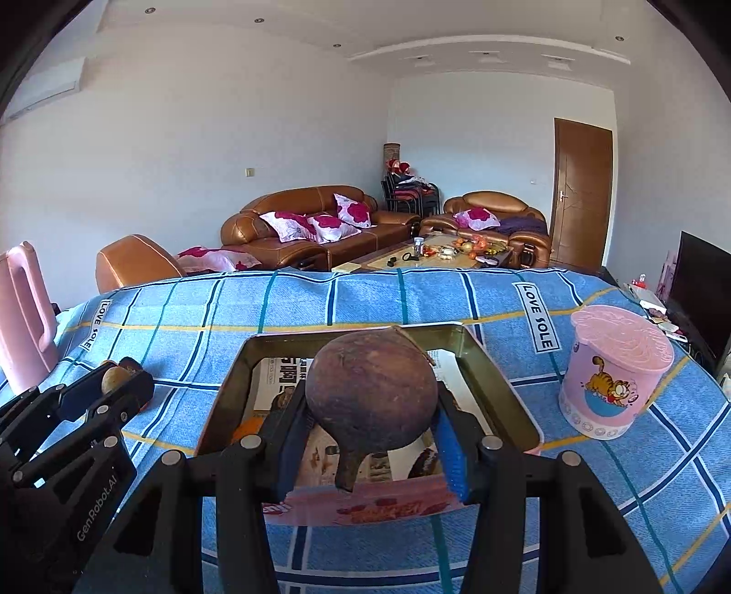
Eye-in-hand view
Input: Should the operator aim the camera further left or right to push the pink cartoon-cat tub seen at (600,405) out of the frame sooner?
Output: left
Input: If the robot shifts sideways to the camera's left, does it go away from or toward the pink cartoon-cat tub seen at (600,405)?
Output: away from
